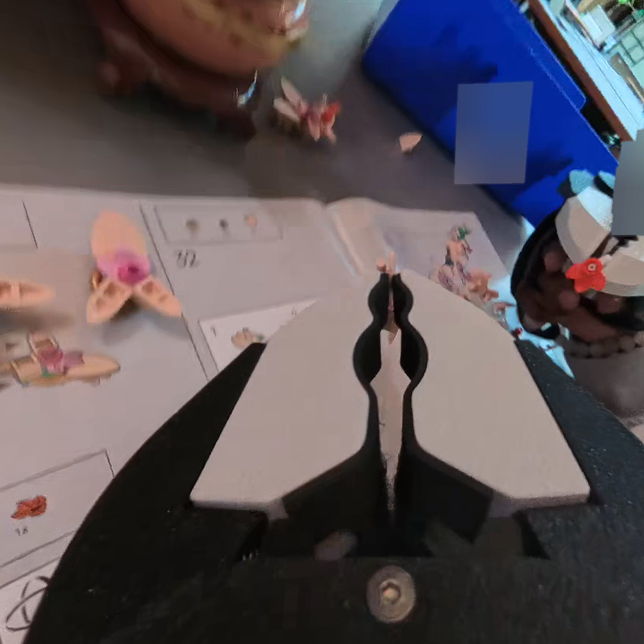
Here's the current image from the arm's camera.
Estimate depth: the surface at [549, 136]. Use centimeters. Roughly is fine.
34 centimeters

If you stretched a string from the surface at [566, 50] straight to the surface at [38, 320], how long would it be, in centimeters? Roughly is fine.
184 centimeters

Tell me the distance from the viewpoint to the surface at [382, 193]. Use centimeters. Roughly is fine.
29 centimeters

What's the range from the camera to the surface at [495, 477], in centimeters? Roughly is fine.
6 centimeters

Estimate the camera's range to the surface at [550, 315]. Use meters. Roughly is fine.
0.26 meters

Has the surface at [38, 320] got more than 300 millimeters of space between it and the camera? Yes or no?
No

